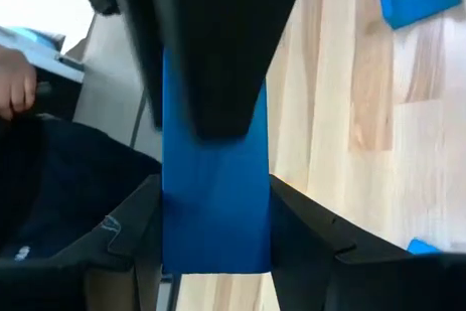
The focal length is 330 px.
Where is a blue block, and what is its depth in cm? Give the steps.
Pixel: (213, 204)
Endpoints: (163, 162), (267, 162)
Span in the image = 267 − 163 = 104 px
Real span ≈ 2.8 cm
Distance = focal length × real span / span in the image = 330 × 2.8 / 104 = 8.9 cm
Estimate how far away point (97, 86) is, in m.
3.40
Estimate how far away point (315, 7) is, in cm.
44.7
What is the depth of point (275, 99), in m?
0.45
